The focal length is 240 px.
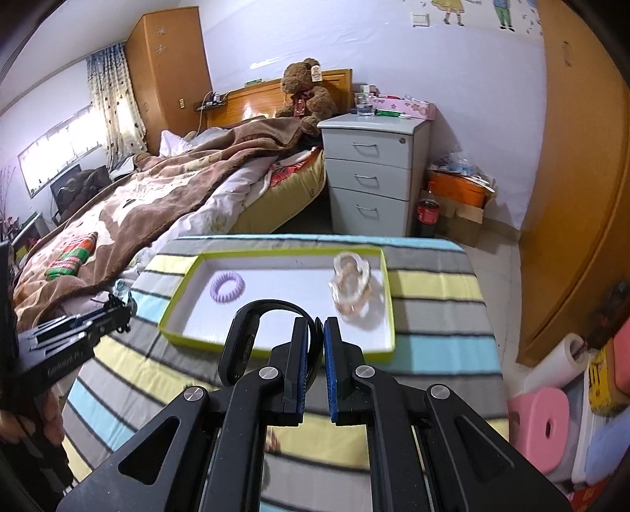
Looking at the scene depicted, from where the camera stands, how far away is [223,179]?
787mm

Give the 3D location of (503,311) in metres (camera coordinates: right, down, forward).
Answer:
(0.790, 0.196, 0.764)

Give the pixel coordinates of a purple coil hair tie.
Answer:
[228, 287]

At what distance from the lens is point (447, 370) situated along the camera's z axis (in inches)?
8.28

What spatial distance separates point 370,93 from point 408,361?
4.233ft

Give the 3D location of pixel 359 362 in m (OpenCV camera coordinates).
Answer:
(0.018, 0.037, 0.086)

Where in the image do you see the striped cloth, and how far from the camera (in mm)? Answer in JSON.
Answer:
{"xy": [433, 283], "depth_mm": 301}

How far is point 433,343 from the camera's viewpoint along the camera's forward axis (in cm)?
23.8

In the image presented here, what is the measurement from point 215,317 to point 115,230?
810 mm

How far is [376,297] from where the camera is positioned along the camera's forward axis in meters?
0.298

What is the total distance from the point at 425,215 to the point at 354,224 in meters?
0.350

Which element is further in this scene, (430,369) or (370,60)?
(370,60)

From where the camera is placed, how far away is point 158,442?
44 millimetres

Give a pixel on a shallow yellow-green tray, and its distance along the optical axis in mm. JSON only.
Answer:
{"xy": [276, 328], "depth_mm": 279}

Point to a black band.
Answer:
(252, 327)

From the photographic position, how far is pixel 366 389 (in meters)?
0.072

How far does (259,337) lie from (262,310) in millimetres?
155

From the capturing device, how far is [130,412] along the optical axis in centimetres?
19.5

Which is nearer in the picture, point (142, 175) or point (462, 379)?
point (462, 379)

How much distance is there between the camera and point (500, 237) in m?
1.093

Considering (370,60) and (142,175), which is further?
(142,175)
